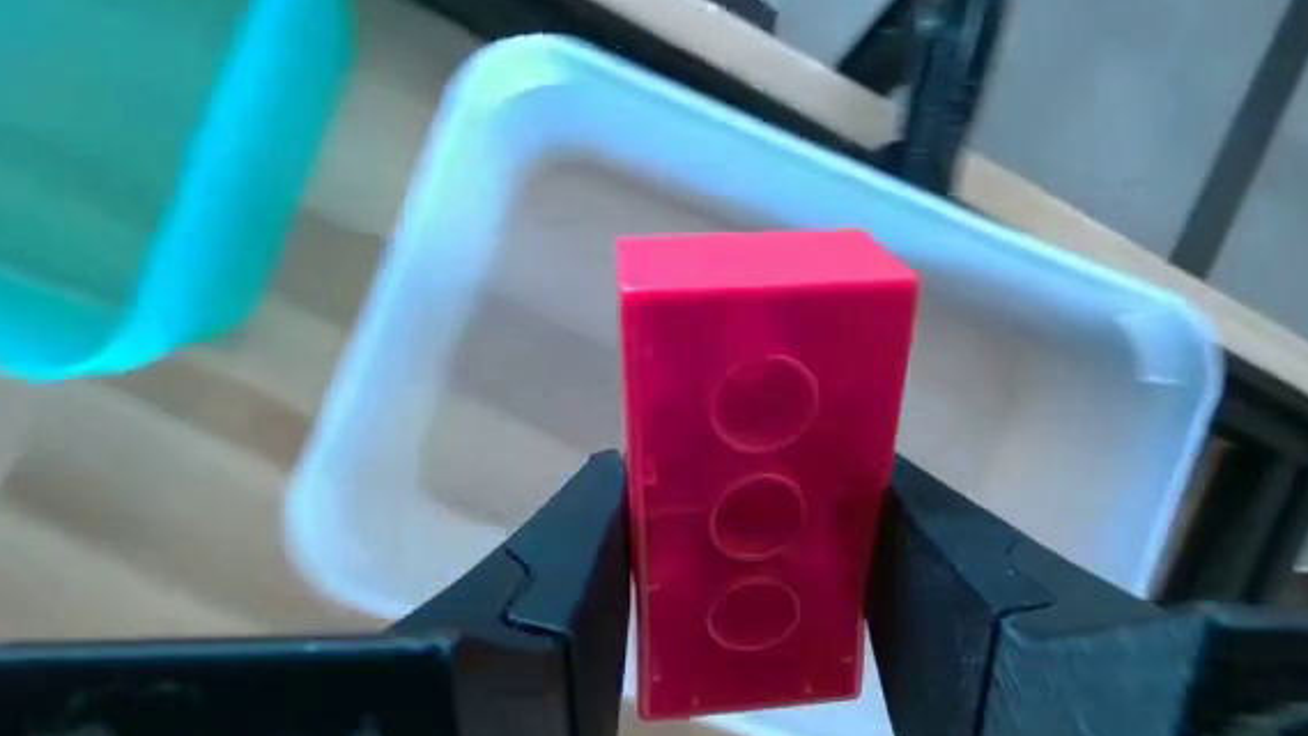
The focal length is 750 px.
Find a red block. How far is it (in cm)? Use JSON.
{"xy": [768, 316], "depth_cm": 7.6}
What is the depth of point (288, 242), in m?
0.221
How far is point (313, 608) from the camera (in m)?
0.220
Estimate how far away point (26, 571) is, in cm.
21.2
